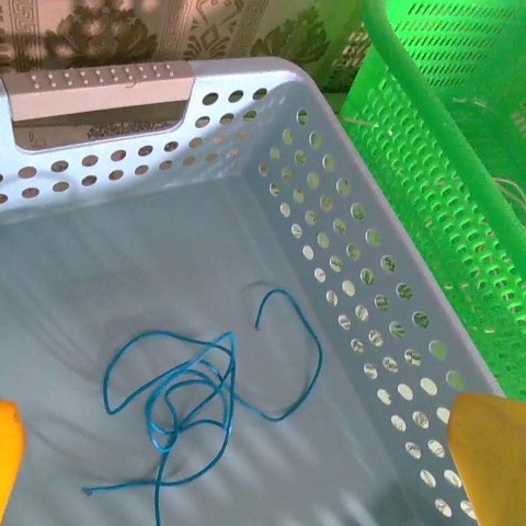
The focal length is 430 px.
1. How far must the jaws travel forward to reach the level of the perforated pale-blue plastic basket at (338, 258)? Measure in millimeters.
139
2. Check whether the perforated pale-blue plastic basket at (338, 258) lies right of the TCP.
yes
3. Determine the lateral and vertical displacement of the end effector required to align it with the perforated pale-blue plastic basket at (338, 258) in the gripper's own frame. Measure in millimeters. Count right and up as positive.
(58, -26)
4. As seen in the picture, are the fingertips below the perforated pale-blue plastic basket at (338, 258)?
yes
